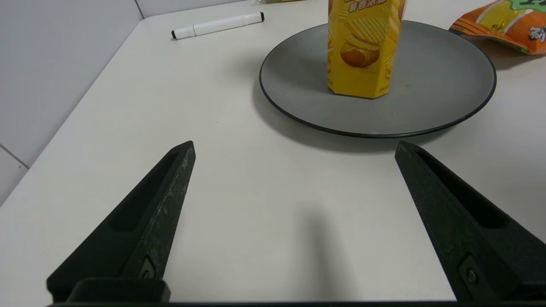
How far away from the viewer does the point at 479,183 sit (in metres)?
0.198

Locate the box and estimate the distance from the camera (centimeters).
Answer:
(362,47), 23.1 centimeters

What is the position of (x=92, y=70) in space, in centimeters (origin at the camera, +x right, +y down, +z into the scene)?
(-25.7, -11.7, 39.5)

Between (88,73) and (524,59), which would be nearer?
(524,59)

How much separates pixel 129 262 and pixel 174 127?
0.797 ft

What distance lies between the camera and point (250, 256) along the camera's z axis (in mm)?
185

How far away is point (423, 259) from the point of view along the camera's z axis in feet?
0.551

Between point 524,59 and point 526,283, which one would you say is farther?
point 524,59

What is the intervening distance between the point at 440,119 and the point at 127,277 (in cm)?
24.7

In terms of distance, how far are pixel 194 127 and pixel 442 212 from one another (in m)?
0.247

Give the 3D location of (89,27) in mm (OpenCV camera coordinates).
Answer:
(-264, -181, 398)

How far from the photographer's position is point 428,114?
0.787ft

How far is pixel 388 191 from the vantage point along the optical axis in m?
0.204

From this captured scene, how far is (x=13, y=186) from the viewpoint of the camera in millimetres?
268

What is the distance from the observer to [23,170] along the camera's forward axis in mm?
279

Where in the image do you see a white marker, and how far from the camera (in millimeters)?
(217, 26), 451 millimeters

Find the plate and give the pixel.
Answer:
(443, 85)

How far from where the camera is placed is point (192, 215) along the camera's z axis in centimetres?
21.3

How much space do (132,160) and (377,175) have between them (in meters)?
0.224

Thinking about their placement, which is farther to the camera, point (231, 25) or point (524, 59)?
point (231, 25)
